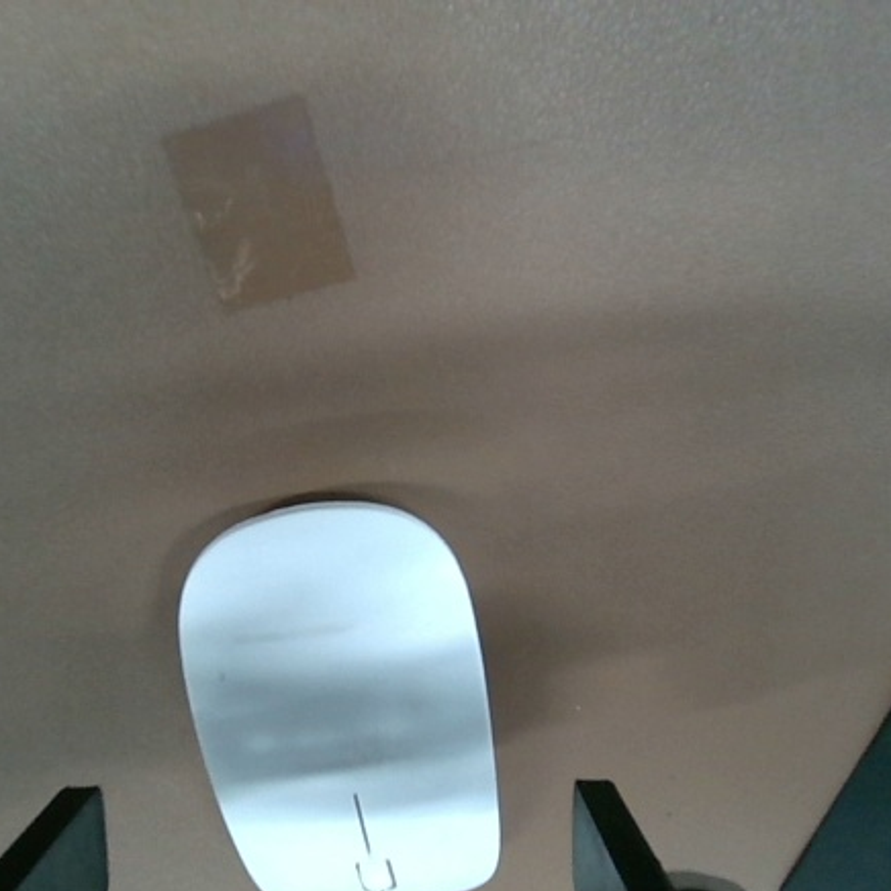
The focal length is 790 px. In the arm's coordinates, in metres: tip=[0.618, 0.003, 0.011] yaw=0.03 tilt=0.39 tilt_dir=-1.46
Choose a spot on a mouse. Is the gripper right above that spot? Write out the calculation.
Mouse: at (330, 642)
Where the gripper would land: (343, 787)
Gap right in the picture ≈ -0.001 m
Gap up in the picture ≈ 0.035 m
Picture right, in the arm's axes = (cos(yaw), sin(yaw)) = (cos(0.03), sin(0.03)) = (1.000, 0.030)
Picture up, in the arm's axes = (-sin(yaw), cos(yaw)) = (-0.030, 1.000)
Move = gap right · picture right + gap up · picture up = -0.001 · (1.000, 0.030) + 0.035 · (-0.030, 1.000) = (-0.002, 0.035) m
Target = tip + move = (0.618, 0.003) + (-0.002, 0.035) = (0.616, 0.038) m
Length of the move = √((-0.002)² + 0.035²) = 0.035 m
Lined up (within 0.02 m)? 0.035 ≥ 0.02, so no
